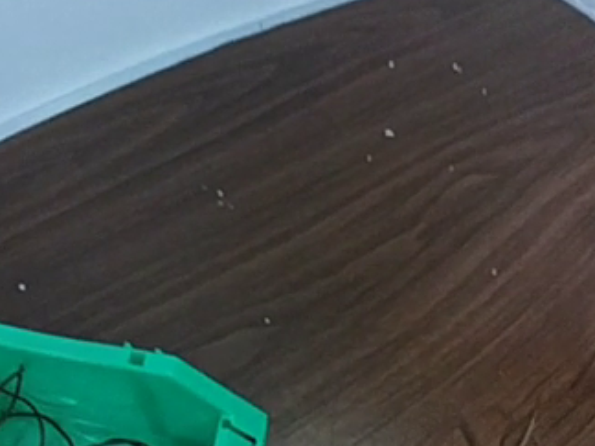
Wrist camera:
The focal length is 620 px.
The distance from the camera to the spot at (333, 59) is 20.1 inches.
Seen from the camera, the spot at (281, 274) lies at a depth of 14.8 inches.
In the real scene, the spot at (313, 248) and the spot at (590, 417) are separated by 7.9 inches, point to point.
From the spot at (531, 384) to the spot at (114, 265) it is 10.3 inches.
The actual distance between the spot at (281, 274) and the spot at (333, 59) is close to 8.6 inches.
